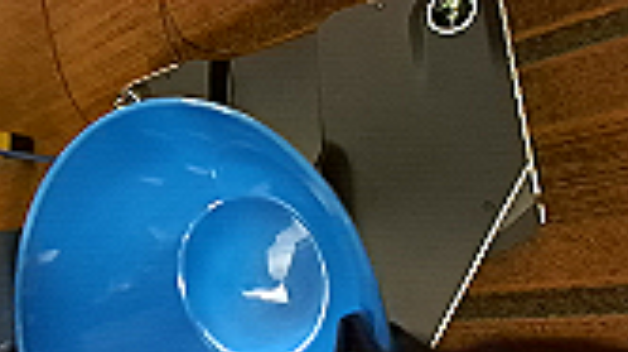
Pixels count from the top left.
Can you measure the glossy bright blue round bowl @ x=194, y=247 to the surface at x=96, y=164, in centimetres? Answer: About 6.5 centimetres, straight-line.
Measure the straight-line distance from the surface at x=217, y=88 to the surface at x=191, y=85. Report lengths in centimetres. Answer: They're about 4.8 centimetres apart.
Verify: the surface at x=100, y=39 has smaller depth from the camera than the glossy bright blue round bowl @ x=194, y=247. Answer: no
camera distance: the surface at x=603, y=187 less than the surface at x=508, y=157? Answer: no
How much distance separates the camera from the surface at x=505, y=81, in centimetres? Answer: Looks like 37.6 centimetres.
